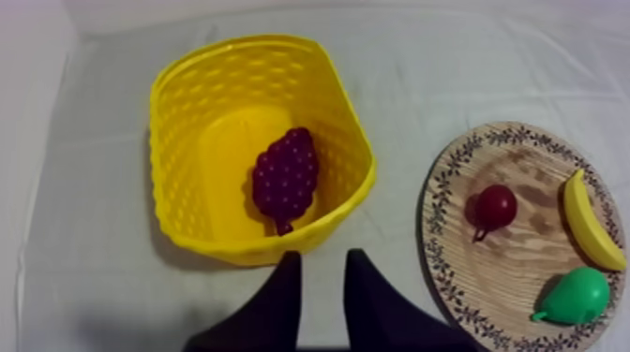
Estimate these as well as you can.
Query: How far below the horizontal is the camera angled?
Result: around 63 deg
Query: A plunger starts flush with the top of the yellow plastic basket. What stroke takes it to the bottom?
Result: around 0.11 meters
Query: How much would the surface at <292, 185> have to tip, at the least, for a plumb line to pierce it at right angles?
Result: around 21 deg
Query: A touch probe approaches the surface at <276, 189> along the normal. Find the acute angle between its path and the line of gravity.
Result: around 13 deg
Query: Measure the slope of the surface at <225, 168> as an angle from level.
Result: around 1 deg
